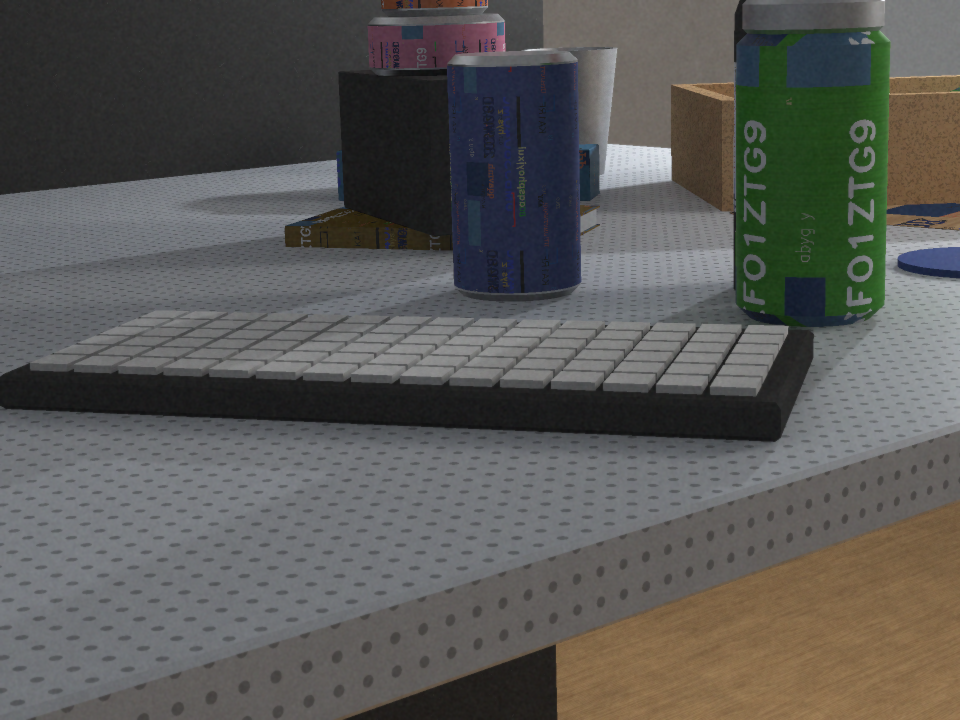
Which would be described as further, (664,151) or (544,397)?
(664,151)

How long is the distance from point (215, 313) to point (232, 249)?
311 mm

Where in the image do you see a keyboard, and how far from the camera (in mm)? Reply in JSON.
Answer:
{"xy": [432, 373], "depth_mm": 632}

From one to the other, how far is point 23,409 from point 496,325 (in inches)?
7.63

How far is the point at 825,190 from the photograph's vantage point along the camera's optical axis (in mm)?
762

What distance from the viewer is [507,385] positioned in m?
0.620

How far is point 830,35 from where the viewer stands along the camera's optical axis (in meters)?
0.752

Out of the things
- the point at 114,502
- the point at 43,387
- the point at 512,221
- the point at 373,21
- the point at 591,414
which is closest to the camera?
the point at 114,502

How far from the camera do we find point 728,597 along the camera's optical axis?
2.824 metres

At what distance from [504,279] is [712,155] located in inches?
15.13

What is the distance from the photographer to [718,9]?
5659 millimetres

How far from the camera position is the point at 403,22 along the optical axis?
3.384ft

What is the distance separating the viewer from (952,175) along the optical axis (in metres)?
1.178

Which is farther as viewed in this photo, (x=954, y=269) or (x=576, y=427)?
(x=954, y=269)

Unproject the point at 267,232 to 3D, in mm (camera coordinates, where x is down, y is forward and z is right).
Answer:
(-85, 1140, -141)

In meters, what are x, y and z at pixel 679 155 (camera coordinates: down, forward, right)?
(-0.158, 1.328, 0.154)

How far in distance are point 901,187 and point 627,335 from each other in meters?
0.550

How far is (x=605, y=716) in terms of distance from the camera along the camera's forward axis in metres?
2.381
